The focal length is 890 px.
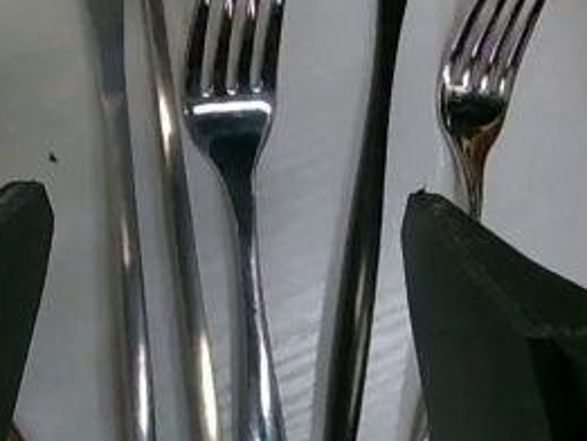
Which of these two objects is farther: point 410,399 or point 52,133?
point 410,399

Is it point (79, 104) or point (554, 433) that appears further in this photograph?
point (79, 104)

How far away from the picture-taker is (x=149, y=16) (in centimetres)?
21.3

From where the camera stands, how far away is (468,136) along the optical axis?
26.1 cm

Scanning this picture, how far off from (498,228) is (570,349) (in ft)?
0.63

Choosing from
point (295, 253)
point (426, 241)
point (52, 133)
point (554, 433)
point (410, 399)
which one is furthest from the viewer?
point (410, 399)

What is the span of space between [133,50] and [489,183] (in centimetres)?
11.7

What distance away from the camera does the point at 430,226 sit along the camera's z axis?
12.7 centimetres

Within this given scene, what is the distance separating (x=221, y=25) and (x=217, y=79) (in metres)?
0.01

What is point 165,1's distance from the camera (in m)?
0.21

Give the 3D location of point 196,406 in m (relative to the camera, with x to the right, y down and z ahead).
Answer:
(-0.024, 0.046, 0.227)

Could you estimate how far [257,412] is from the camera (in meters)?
0.24

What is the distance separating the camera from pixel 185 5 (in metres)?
0.22

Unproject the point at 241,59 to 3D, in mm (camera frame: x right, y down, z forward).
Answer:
(-13, -42, 225)

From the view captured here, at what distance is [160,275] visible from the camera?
0.22 metres

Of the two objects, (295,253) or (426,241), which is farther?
(295,253)

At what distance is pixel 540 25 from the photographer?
274 mm

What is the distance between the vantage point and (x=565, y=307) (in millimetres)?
96

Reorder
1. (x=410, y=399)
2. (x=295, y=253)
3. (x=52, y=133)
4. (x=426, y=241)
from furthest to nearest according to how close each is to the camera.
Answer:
(x=410, y=399) > (x=295, y=253) > (x=52, y=133) > (x=426, y=241)

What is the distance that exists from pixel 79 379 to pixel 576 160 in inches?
6.61

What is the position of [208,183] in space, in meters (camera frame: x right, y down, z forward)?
(-0.022, -0.010, 0.225)

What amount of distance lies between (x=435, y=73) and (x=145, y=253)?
0.10 metres

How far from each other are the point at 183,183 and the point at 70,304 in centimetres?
4.0
